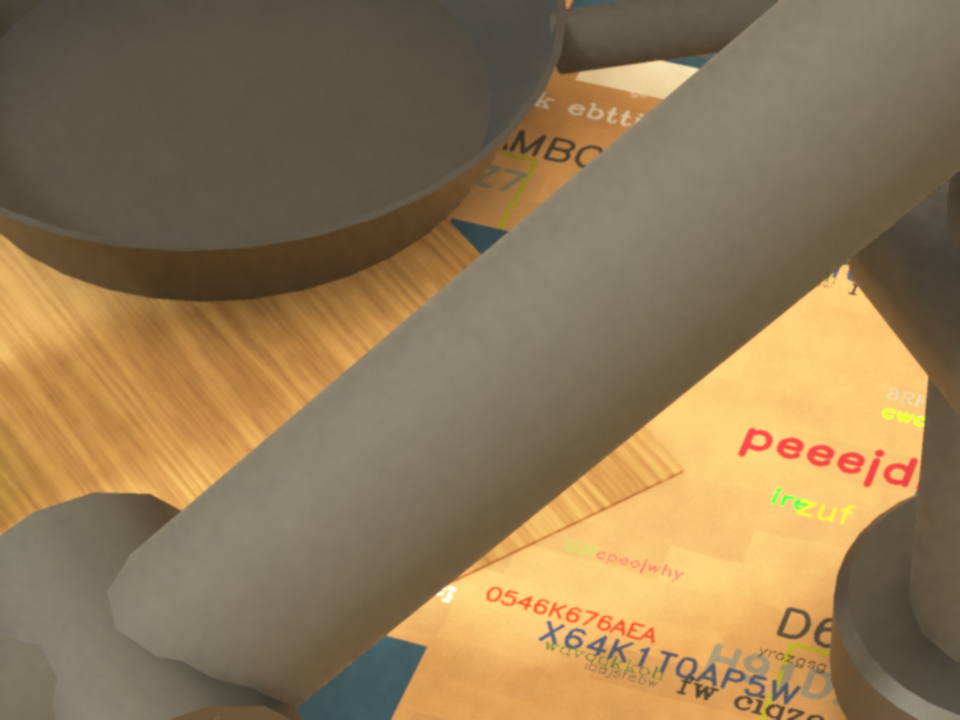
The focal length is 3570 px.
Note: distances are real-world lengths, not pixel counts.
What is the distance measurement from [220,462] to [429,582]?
21.0cm

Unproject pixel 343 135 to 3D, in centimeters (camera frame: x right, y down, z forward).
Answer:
(-4.7, -7.8, 124.3)

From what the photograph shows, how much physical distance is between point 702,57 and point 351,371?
0.371m

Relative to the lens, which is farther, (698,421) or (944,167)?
(698,421)

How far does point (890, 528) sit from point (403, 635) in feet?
0.494

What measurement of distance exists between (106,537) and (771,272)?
0.696 feet

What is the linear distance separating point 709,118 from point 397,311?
319 millimetres

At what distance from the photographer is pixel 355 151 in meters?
1.237

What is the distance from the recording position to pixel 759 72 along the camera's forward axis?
34.42 inches

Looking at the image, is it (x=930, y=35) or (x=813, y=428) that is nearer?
(x=930, y=35)

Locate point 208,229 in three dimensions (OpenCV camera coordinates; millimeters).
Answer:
(-92, -44, 1210)

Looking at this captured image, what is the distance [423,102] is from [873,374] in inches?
7.86

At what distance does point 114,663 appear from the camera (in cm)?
94.9

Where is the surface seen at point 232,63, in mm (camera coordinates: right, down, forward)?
(-88, -106, 1272)

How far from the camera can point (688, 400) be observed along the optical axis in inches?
45.39

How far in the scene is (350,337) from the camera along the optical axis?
3.858ft

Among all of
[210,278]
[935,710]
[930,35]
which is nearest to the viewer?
[930,35]

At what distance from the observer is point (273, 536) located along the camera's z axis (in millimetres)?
934

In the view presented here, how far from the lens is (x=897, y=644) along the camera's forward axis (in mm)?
1029

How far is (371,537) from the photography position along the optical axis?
0.925 metres

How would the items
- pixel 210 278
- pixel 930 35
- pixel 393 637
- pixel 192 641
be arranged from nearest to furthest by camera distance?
pixel 930 35 → pixel 192 641 → pixel 393 637 → pixel 210 278

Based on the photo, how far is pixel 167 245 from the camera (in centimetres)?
114.3

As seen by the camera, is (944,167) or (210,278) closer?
(944,167)
